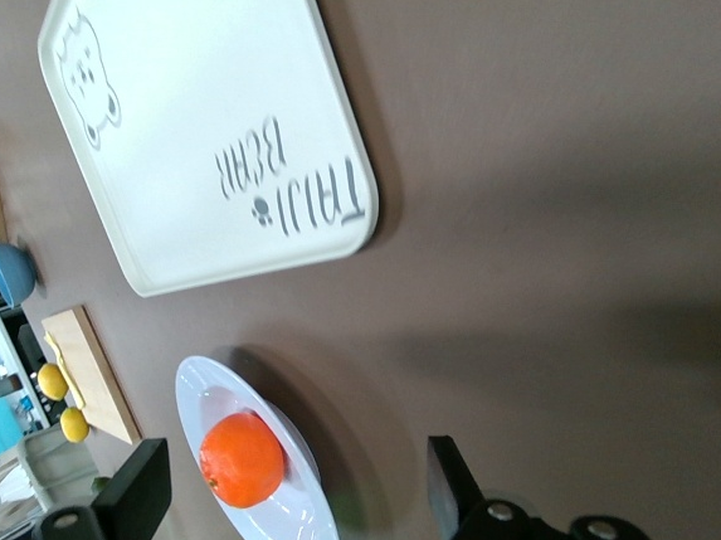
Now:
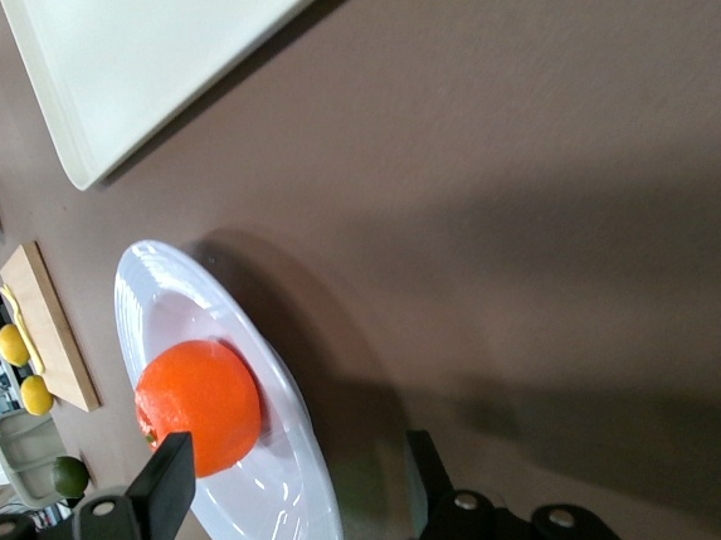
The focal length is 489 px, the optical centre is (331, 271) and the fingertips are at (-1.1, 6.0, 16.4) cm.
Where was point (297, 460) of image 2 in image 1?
[309, 494]
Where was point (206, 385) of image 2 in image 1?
[249, 449]
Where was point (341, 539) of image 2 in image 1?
out of view
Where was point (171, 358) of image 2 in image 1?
[224, 430]
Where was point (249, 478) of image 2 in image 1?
[278, 506]
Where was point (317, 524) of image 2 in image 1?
[324, 535]
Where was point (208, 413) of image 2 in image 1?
[251, 467]
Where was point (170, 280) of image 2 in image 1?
[217, 381]
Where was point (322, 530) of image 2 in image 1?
[327, 539]
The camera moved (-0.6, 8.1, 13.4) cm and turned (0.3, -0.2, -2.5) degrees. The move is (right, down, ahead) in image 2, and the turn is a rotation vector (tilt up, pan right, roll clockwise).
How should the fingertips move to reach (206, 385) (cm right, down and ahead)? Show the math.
Same point in image 1: (249, 449)
Lens distortion: small
Without the rotation = (249, 449) rotated by (-0.3, 0.2, 2.5) degrees = (243, 448)
Shift in y = 448 − 385 = 63 px
Pixels from centre = 448 − 271 = 177 px
Depth = (focal length × move down − pixels from centre × move ahead) / shift = (489 × 8.1 − 177 × 13.4) / 63 = (3960.9 − 2371.8) / 63 = 1589.1 / 63 = 25.2 cm
Right of the camera = (x − centre x) × depth / focal length = (206 − 331) × 25.2 / 489 = -6.4 cm
Down from the camera = (y − centre y) × depth / focal length = (385 − 271) × 25.2 / 489 = 5.9 cm
Offset = (right, down, depth) − fingertips = (-6.4, 5.9, 25.2) − (-1.1, 6.0, 16.4) = (-5.3, -0.1, 8.8) cm
Would closing now pinch that exact spot? no
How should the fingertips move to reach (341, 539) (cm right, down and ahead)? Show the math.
Same point in image 1: out of view, so can't triangulate
Depth ≈ 20.6 cm
Right of the camera = (x − centre x) × depth / focal length = (341 − 331) × 20.6 / 489 = 0.4 cm
Down from the camera = (y − centre y) × depth / focal length = (539 − 271) × 20.6 / 489 = 11.3 cm
Offset = (right, down, depth) − fingertips = (0.4, 11.3, 20.6) − (-1.1, 6.0, 16.4) = (1.5, 5.3, 4.2) cm
Would closing now pinch that exact spot? no
